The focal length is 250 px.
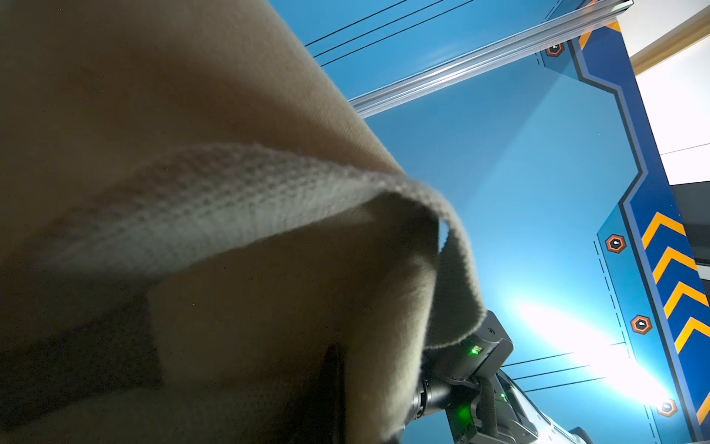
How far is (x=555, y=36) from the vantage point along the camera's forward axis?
24.63 inches

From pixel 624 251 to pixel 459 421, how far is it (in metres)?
0.695

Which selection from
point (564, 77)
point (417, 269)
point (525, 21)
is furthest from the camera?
point (564, 77)

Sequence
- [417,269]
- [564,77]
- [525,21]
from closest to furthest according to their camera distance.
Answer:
[417,269] → [525,21] → [564,77]

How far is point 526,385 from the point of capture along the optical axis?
661mm

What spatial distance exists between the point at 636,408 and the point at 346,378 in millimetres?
988

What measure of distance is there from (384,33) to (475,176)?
0.414 m

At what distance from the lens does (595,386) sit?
2.076 ft

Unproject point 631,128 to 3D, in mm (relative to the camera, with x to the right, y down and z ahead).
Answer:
(710, -208, 617)

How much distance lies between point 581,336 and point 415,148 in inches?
24.87

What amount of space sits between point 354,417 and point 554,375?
2.840 feet

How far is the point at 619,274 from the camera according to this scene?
0.624m

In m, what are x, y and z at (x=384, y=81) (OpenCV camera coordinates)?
(0.098, -0.341, 0.663)

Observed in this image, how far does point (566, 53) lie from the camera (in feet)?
2.097

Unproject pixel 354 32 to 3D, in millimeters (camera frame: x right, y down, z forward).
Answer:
(14, -328, 468)

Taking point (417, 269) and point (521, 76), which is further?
point (521, 76)

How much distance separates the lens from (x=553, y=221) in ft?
2.130

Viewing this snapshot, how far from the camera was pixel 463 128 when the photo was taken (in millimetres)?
687

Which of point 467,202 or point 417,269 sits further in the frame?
point 467,202

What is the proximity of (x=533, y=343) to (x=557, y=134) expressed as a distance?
1.712 feet

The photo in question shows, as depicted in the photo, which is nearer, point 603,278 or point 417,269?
point 417,269

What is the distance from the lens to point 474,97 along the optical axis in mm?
681

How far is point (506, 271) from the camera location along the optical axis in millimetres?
669
